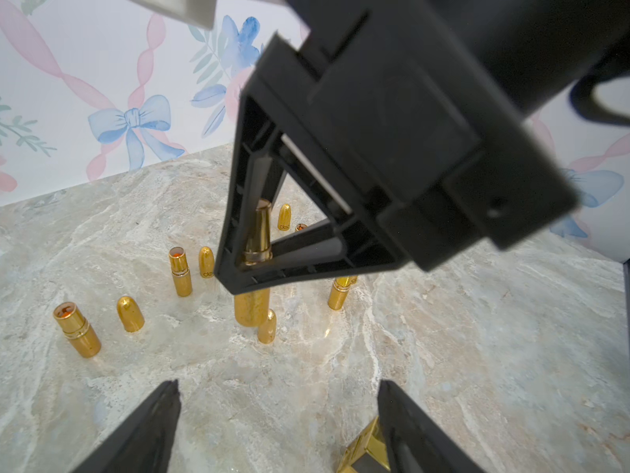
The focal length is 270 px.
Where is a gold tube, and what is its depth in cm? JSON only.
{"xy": [78, 330], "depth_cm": 23.0}
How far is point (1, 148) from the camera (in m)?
0.383
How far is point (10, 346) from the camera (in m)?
0.255
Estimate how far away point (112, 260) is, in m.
0.343
